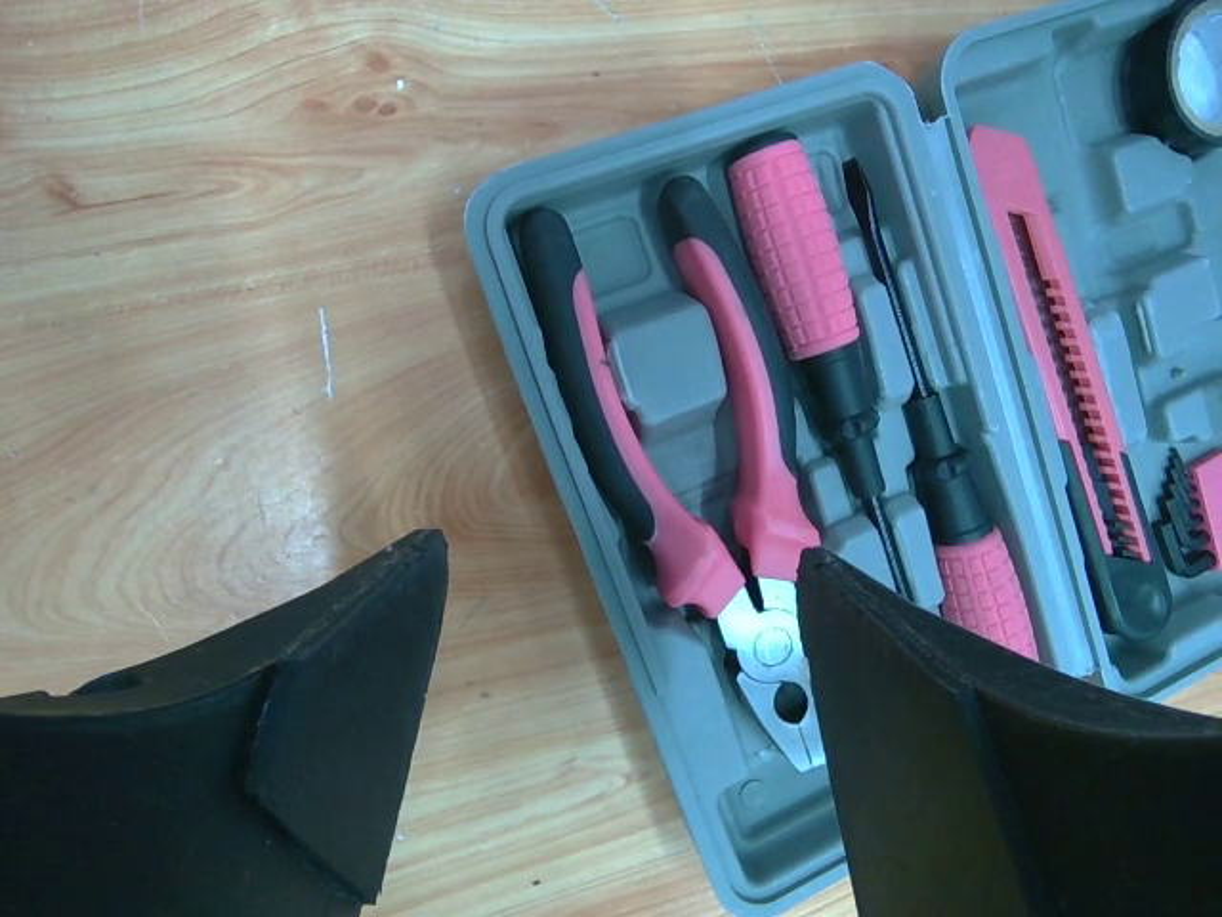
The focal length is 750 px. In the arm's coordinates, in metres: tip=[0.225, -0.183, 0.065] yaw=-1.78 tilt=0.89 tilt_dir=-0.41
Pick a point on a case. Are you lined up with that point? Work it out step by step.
Case: at (493, 258)
Where the gripper would land if it went straight down: (582, 536)
Offset right in the picture ≈ -0.024 m
Offset up in the picture ≈ 0.068 m
Picture right, in the arm's axes = (cos(yaw), sin(yaw)) = (cos(-1.78), sin(-1.78)) = (-0.208, -0.978)
Picture up, in the arm's axes = (-sin(yaw), cos(yaw)) = (0.978, -0.208)
Move = offset right × picture right + offset up × picture up = -0.024 × (-0.208, -0.978) + 0.068 × (0.978, -0.208) = (0.071, 0.009) m
Goal = tip + move = (0.225, -0.183) + (0.071, 0.009) = (0.296, -0.174) m
Length of the move = √(0.071² + 0.009²) = 0.072 m
Lined up (within 0.02 m)? 0.072 ≥ 0.02, so no
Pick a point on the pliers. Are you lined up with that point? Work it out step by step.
Pliers: at (659, 507)
Where the gripper would land if it went straight down: (582, 536)
Offset right in the picture ≈ 0.020 m
Offset up in the picture ≈ 0.007 m
Picture right, in the arm's axes = (cos(yaw), sin(yaw)) = (cos(-1.78), sin(-1.78)) = (-0.208, -0.978)
Picture up, in the arm's axes = (-sin(yaw), cos(yaw)) = (0.978, -0.208)
Move = offset right × picture right + offset up × picture up = 0.020 × (-0.208, -0.978) + 0.007 × (0.978, -0.208) = (0.003, -0.021) m
Goal = tip + move = (0.225, -0.183) + (0.003, -0.021) = (0.228, -0.204) m
Length of the move = √(0.003² + (-0.021)²) = 0.021 m
Lined up (within 0.02 m)? 0.021 ≥ 0.02, so no
